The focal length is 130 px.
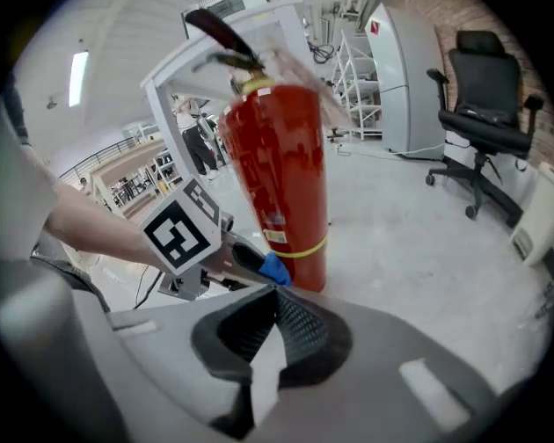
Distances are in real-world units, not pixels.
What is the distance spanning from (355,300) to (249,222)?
1.841 ft

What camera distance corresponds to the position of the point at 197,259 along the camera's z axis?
108mm

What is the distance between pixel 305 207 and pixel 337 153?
1629 mm

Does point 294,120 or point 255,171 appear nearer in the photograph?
point 294,120

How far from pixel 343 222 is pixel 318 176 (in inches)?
16.75

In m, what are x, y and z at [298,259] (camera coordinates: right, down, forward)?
(0.036, 0.063, 0.213)

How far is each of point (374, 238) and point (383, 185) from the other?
46.8 cm

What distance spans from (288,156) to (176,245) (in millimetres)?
137

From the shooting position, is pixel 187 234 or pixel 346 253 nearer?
pixel 187 234

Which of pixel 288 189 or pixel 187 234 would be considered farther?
pixel 288 189

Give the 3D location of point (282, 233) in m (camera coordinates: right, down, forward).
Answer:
(0.008, 0.016, 0.182)

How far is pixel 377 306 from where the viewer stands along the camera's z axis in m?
0.250

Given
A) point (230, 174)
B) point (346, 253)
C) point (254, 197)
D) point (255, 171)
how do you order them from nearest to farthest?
point (255, 171) → point (254, 197) → point (346, 253) → point (230, 174)

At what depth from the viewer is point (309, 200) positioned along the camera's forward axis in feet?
0.521

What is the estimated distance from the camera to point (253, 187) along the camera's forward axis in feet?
0.495

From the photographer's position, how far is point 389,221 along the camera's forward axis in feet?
1.459

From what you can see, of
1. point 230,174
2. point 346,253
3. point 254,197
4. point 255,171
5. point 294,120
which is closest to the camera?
point 294,120

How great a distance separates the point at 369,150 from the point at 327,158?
22.96 inches

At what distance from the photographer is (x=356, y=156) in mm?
1208

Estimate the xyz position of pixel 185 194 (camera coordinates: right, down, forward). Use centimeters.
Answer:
(-8.0, -2.3, 10.1)

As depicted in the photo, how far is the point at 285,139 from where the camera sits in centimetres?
11.6

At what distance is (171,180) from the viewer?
3.253m

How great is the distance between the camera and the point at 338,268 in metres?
0.368
